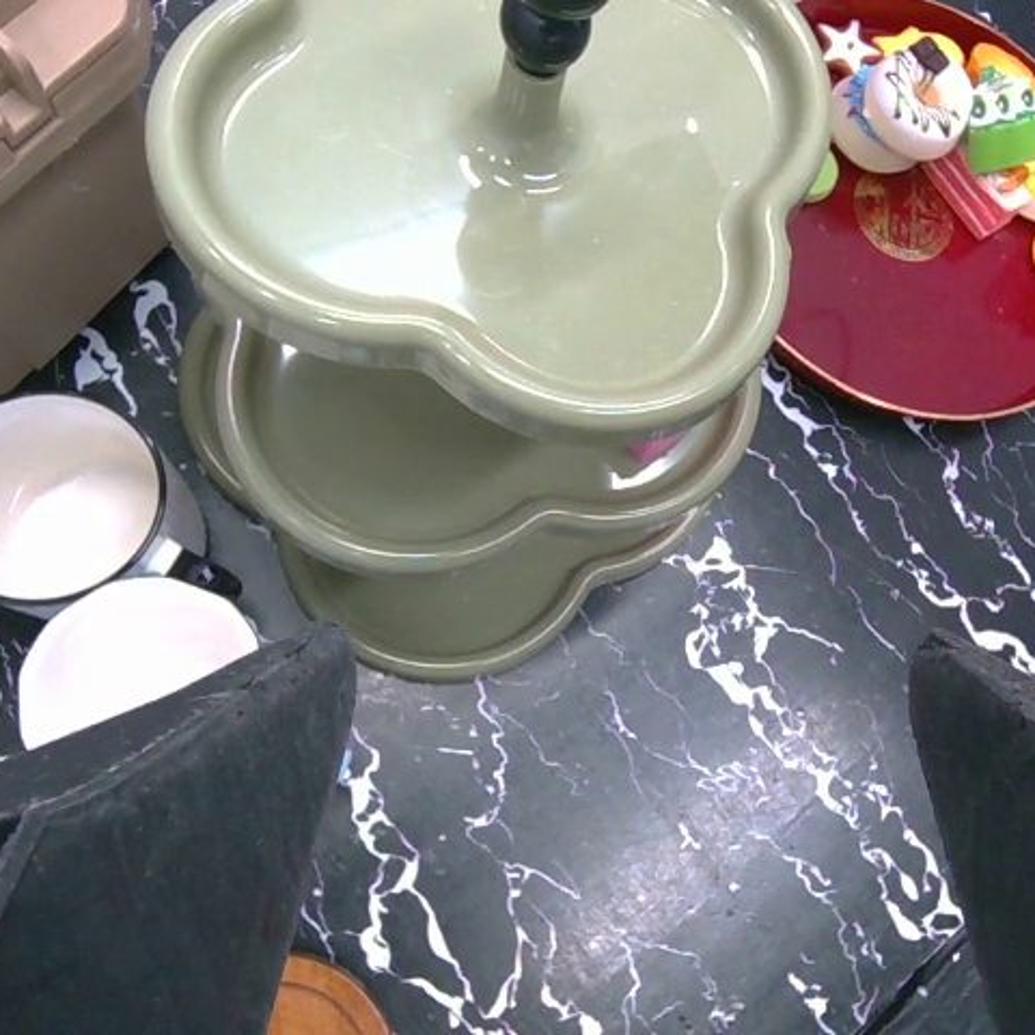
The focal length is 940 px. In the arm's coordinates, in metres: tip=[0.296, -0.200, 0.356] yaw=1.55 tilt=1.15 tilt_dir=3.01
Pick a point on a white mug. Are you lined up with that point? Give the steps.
White mug: pixel (147, 635)
Where the gripper would land, going straight down: (465, 731)
Error right in the picture ~ -0.127 m
Error up in the picture ~ 0.028 m
Picture right, in the arm's axes = (cos(yaw), sin(yaw)) = (cos(1.55), sin(1.55)) = (0.021, 1.000)
Picture up, in the arm's axes = (-sin(yaw), cos(yaw)) = (-1.000, 0.021)
Move = error right * picture right + error up * picture up = -0.127 * (0.021, 1.000) + 0.028 * (-1.000, 0.021) = (-0.031, -0.126) m
Goal = tip + move = (0.296, -0.200) + (-0.031, -0.126) = (0.265, -0.326) m
Length of the move = sqrt((-0.031)**2 + (-0.126)**2) = 0.130 m
Lined up (within 0.02 m)? 0.130 >= 0.02, so no
